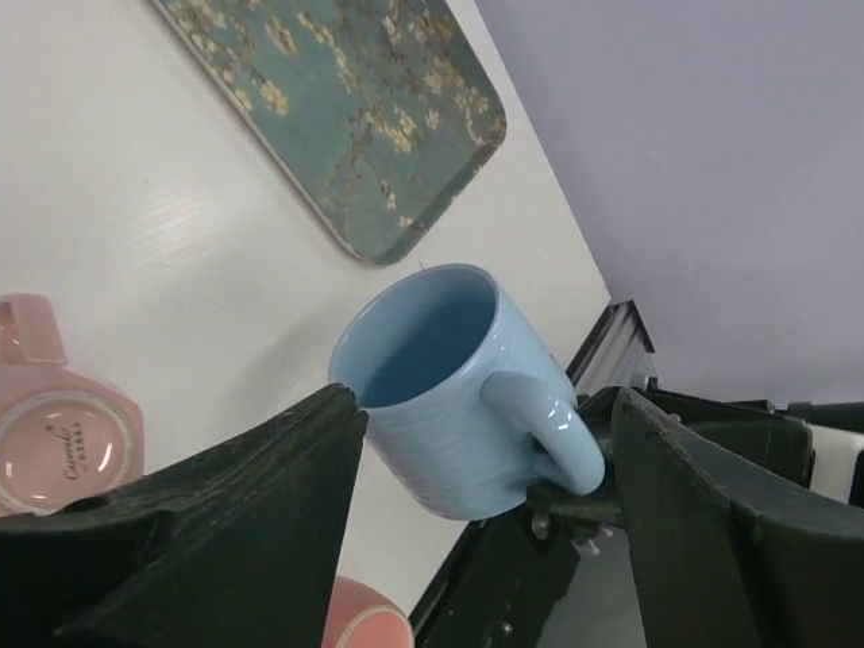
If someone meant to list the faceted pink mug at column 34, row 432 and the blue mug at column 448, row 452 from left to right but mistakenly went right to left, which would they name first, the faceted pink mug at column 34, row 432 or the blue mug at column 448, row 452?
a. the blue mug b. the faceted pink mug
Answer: a. the blue mug
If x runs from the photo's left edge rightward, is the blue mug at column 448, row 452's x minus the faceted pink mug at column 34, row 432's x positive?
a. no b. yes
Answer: b. yes
